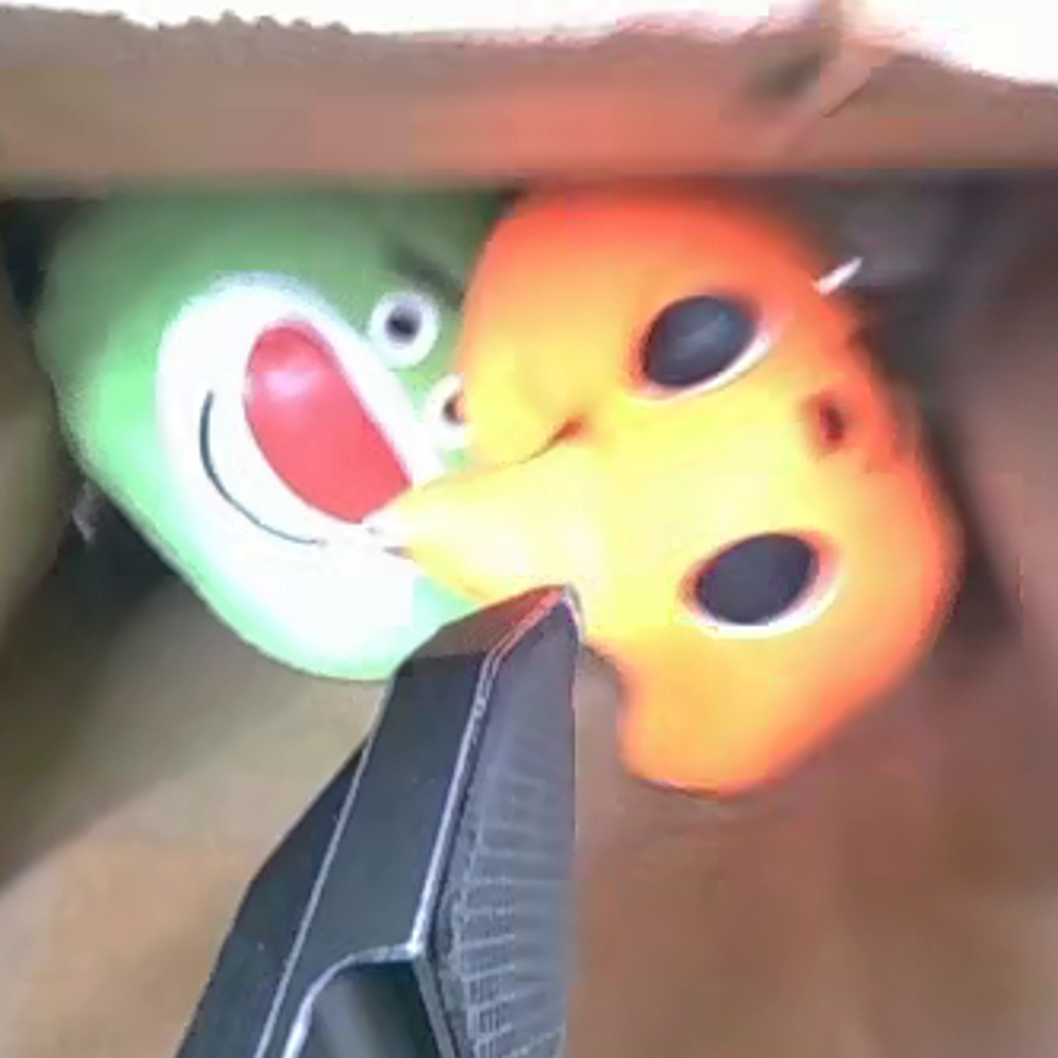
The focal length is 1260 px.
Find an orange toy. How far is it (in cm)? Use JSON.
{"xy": [694, 443], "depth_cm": 16.8}
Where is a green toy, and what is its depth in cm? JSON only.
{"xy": [243, 347], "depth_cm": 17.4}
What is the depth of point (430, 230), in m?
0.17
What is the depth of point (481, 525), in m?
0.17
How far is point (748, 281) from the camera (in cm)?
16.8
